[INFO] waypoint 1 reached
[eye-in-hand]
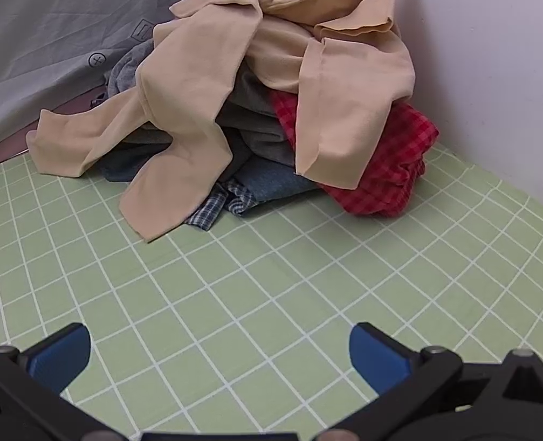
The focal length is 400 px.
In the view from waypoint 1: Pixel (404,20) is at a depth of 49.8 cm.
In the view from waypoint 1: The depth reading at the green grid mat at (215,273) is 37.0 cm.
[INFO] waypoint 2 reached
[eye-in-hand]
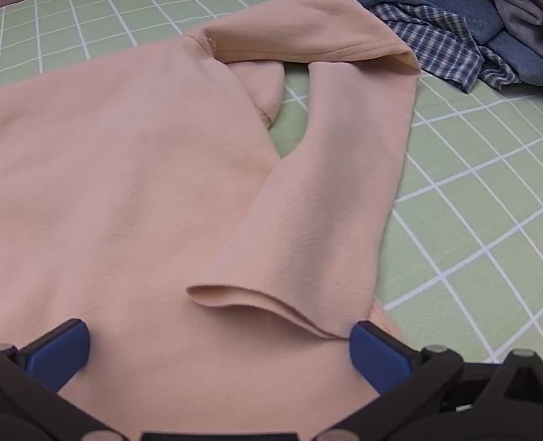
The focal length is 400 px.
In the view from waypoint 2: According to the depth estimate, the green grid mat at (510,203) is 21.9 cm from the camera.
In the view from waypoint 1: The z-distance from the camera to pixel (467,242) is 40.1 cm.
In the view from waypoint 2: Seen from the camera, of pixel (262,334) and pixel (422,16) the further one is pixel (422,16).
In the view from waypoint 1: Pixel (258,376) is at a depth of 29.2 cm.
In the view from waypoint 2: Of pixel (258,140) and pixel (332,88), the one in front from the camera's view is pixel (258,140).
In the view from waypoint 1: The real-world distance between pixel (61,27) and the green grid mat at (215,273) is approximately 46.1 cm.
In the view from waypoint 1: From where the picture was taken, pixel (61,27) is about 51.0 cm away.
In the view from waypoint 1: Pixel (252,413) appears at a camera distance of 26.9 cm.
